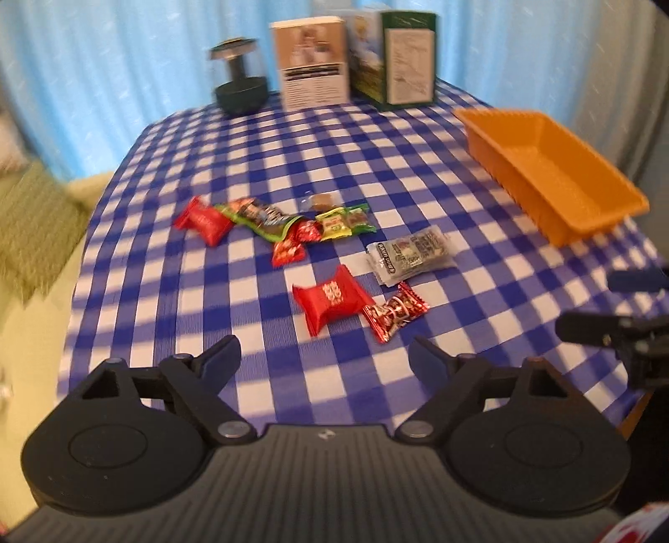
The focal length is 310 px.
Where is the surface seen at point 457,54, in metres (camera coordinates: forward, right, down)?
(0.730, 0.403, -0.642)

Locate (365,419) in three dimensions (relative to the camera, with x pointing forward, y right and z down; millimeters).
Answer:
(209, 30, 115)

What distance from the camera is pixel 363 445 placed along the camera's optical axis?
5.6 cm

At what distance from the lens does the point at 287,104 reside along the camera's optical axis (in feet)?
1.873

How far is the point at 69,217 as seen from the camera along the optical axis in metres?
0.864

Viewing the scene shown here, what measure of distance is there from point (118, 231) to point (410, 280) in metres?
0.393

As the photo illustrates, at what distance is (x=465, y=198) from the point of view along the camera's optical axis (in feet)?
1.190

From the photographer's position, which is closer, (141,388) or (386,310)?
(141,388)

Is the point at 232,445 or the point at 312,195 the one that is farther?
the point at 312,195

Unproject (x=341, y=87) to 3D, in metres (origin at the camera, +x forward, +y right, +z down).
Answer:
(0.560, 0.033, -0.358)

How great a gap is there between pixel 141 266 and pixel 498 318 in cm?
38.7

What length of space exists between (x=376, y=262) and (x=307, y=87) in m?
0.447

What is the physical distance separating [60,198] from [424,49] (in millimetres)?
1254

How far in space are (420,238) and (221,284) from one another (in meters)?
0.203

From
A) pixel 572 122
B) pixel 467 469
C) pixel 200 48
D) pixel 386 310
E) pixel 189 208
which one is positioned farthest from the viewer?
pixel 572 122

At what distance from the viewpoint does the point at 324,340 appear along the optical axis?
25.6 cm

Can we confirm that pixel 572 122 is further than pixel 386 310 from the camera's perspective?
Yes

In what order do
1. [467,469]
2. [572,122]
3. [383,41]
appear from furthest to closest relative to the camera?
[572,122], [383,41], [467,469]

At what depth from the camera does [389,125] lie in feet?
1.621

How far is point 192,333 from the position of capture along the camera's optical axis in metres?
0.267

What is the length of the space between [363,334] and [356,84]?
1.862ft

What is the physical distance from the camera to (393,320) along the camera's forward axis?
251mm

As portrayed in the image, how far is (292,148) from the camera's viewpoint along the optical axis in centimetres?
46.2
